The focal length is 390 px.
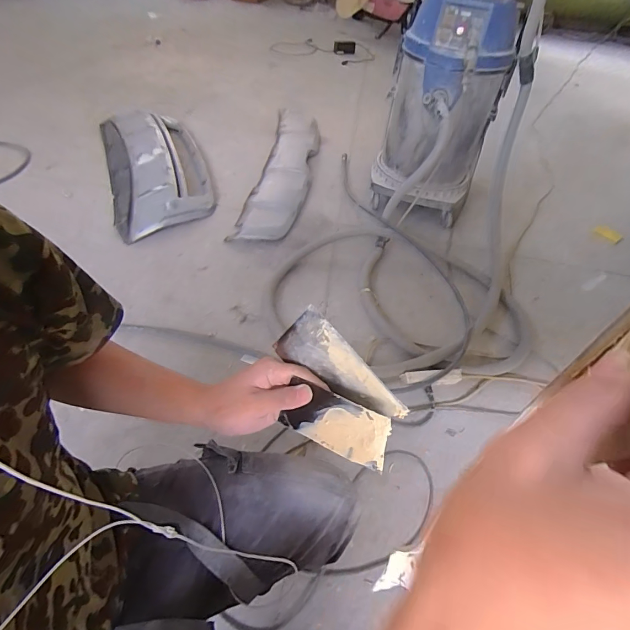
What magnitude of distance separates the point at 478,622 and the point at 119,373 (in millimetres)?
422

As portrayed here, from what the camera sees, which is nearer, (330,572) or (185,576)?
(185,576)

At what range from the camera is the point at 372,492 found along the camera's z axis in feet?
2.84

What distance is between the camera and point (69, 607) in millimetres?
322

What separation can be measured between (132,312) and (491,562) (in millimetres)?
1210

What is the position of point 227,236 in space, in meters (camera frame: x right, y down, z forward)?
(-0.319, -0.283, 1.399)

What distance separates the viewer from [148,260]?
131.8cm

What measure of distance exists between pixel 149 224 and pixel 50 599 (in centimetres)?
126.7

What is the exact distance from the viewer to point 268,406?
1.266ft

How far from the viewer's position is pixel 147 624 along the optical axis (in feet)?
1.35

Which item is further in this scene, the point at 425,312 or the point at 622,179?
the point at 622,179

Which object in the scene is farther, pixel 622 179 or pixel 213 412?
pixel 622 179

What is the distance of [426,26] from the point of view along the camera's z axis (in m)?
1.18

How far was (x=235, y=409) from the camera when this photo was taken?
389 mm

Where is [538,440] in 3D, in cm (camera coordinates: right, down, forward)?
(7.6, 4.3, 13.1)

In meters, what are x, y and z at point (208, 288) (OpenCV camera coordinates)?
(-0.344, -0.085, 1.251)

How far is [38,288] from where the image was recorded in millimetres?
294

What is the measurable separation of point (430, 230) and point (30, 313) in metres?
1.44

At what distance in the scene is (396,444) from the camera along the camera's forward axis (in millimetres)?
937

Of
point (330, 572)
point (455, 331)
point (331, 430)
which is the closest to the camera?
point (331, 430)

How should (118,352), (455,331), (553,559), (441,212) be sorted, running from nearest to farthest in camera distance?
(553,559)
(118,352)
(455,331)
(441,212)

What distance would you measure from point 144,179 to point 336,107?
3.837 feet
